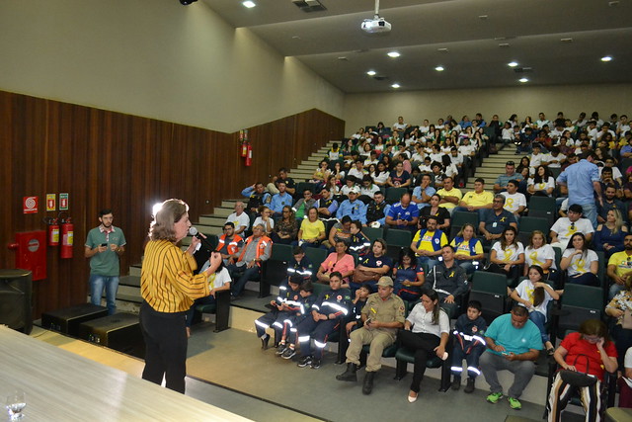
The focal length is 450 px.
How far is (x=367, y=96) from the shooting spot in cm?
1670

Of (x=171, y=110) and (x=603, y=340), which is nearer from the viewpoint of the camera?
(x=603, y=340)

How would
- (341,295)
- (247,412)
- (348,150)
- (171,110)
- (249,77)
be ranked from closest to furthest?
(247,412) < (341,295) < (171,110) < (249,77) < (348,150)

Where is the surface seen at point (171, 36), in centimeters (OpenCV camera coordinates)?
(-256, -309, 798)

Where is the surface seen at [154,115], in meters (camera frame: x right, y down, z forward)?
(-2.75, -1.63, 7.69)

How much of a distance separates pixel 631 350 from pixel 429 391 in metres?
1.76

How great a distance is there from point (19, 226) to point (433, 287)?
5118mm

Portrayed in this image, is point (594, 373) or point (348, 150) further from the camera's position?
point (348, 150)

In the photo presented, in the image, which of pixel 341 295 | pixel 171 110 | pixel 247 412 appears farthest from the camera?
pixel 171 110

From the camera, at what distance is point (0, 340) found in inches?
85.9

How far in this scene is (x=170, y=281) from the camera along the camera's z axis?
7.30 ft

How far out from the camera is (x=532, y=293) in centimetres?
483

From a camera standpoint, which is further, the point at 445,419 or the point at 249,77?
the point at 249,77

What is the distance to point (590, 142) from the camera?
10.5 meters

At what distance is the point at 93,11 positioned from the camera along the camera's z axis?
648 cm

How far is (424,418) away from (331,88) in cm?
1309

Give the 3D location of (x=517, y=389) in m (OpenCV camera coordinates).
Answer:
(1.86, 1.65, 4.16)

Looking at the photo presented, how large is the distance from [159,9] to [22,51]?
2.70 metres

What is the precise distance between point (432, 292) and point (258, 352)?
2.14 metres

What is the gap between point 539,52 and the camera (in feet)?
36.0

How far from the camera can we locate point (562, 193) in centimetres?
738

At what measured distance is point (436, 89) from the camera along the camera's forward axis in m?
15.8

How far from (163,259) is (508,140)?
41.6 ft
